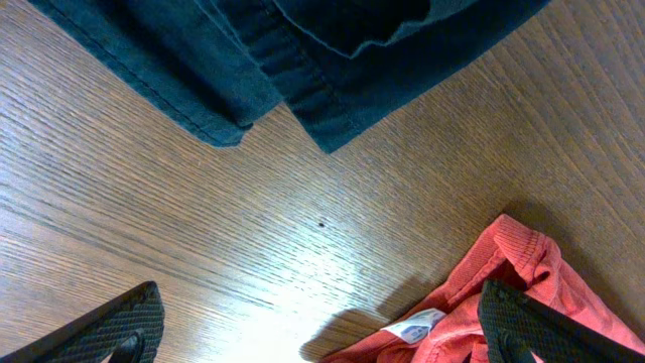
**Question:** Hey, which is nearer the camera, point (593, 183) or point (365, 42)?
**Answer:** point (365, 42)

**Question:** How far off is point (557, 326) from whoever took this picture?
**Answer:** 0.066 m

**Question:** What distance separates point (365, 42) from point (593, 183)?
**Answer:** 0.170 m

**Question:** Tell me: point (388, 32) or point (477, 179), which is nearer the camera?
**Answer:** point (388, 32)

